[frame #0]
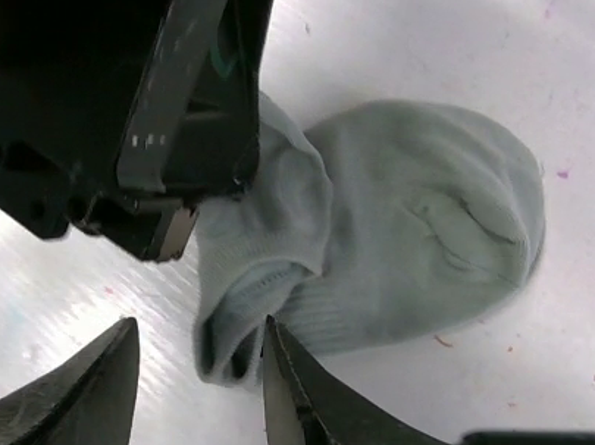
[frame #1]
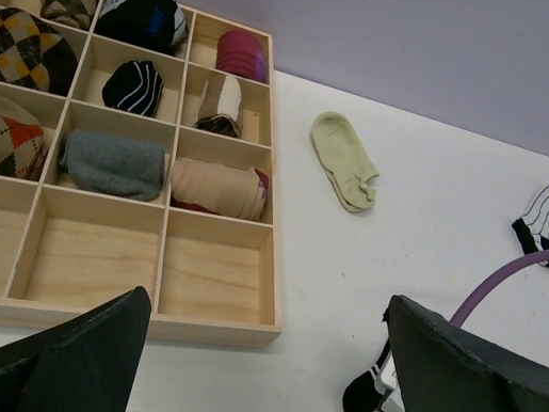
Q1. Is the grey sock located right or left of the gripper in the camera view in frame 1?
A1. Left.

